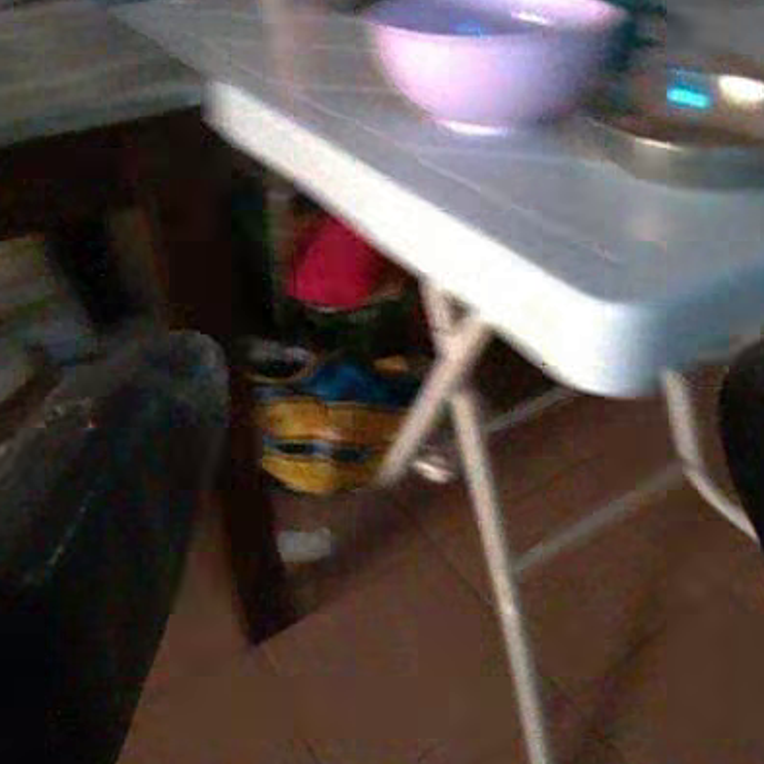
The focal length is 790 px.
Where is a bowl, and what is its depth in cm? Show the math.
Location: (492, 61)
Endpoints: (380, 61), (607, 61)
Size in the image = 607 - 380 = 227 px
Physical size ≈ 13.3 cm
Depth = focal length × physical size / size in the image = 790 × 13.3 / 227 = 46.3 cm
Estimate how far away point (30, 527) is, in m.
0.060
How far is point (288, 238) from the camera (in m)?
1.116
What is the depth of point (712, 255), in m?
0.359
